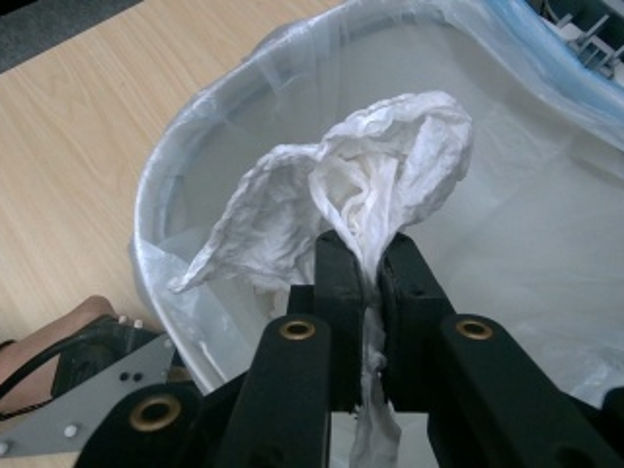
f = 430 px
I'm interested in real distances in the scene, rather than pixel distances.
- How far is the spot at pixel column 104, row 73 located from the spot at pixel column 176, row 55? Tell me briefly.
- About 80 mm, straight-line.
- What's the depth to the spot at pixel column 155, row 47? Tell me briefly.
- Roughly 482 mm from the viewpoint.
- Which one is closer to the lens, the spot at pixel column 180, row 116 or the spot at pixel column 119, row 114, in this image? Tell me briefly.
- The spot at pixel column 180, row 116, it seems.
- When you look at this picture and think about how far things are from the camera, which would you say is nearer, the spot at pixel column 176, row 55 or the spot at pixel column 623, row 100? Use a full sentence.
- The spot at pixel column 623, row 100 is closer to the camera.
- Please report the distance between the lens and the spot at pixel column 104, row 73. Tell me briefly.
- Approximately 470 mm.
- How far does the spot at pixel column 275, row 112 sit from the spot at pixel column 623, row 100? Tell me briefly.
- My estimate is 148 mm.
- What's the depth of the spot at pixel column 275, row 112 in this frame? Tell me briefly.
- Roughly 198 mm.
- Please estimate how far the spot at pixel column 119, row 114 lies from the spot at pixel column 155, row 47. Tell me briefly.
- Roughly 93 mm.
